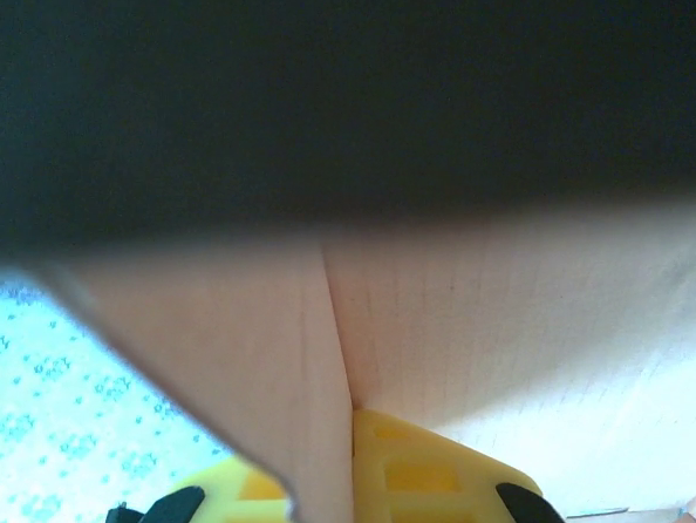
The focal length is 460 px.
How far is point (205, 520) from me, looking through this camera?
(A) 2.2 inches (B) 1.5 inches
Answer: A
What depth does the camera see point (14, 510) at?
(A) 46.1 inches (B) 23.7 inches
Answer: B
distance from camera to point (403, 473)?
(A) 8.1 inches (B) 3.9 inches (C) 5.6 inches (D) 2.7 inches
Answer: D
